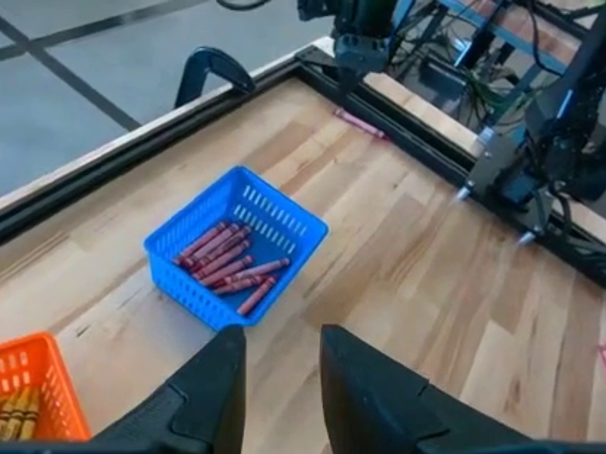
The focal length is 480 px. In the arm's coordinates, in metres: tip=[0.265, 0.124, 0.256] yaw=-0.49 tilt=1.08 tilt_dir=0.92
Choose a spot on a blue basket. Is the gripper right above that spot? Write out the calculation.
Blue basket: pixel (238, 199)
Spot straight below the gripper: below the image
Offset right in the image ~ 0.050 m
Offset up in the image ~ 0.319 m
Image right, in the arm's axes = (cos(yaw), sin(yaw)) = (cos(-0.49), sin(-0.49)) = (0.882, -0.471)
Image up, in the arm's axes = (-sin(yaw), cos(yaw)) = (0.471, 0.882)
Move = offset right * image right + offset up * image up = 0.050 * (0.882, -0.471) + 0.319 * (0.471, 0.882) = (0.194, 0.258) m
Target = tip + move = (0.265, 0.124) + (0.194, 0.258) = (0.459, 0.382) m
Distance to move = sqrt(0.194**2 + 0.258**2) = 0.323 m
Lined up (within 0.02 m)? 0.323 >= 0.02, so no
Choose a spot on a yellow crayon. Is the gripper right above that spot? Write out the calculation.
Yellow crayon: pixel (31, 415)
Spot straight below the gripper: below the image
Offset right in the image ~ -0.090 m
Offset up in the image ~ 0.077 m
Image right, in the arm's axes = (cos(yaw), sin(yaw)) = (cos(-0.49), sin(-0.49)) = (0.882, -0.471)
Image up, in the arm's axes = (-sin(yaw), cos(yaw)) = (0.471, 0.882)
Move = offset right * image right + offset up * image up = -0.090 * (0.882, -0.471) + 0.077 * (0.471, 0.882) = (-0.043, 0.110) m
Target = tip + move = (0.265, 0.124) + (-0.043, 0.110) = (0.222, 0.234) m
Distance to move = sqrt((-0.043)**2 + 0.110**2) = 0.118 m
Lined up (within 0.02 m)? 0.118 >= 0.02, so no
